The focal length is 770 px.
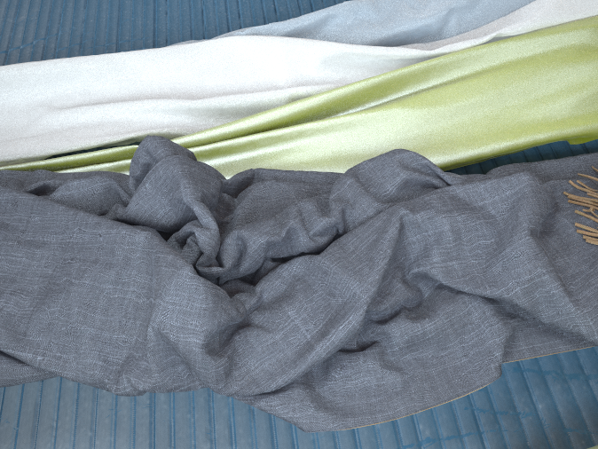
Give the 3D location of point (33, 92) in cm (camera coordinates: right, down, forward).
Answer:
(-51, -25, 148)

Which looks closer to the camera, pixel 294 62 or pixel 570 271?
pixel 570 271

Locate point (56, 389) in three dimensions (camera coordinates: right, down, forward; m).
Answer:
(-0.34, 0.23, 1.16)

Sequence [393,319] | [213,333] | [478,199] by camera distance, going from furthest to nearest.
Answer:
[478,199] > [393,319] > [213,333]

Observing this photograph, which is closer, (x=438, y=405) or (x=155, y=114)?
(x=438, y=405)

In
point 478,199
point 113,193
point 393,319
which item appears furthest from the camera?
point 113,193

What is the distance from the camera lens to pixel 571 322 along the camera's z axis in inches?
39.8

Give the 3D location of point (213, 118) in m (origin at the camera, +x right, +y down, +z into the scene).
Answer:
(-0.16, -0.19, 1.42)

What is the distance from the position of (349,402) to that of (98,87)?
810mm

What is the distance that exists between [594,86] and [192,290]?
769 millimetres

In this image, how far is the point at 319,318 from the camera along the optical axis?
40.6 inches

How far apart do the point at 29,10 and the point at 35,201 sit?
2.51 feet

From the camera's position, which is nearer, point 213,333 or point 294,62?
point 213,333

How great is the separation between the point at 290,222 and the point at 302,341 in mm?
162

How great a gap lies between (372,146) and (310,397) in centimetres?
45

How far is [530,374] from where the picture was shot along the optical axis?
109cm

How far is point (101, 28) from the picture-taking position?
167 centimetres

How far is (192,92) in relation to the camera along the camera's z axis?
1.46 m

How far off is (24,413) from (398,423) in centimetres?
51

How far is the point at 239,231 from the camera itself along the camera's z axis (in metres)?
1.06

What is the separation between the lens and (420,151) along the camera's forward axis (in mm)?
1255

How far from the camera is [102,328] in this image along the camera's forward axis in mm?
1035

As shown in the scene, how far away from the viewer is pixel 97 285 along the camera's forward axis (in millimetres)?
1061
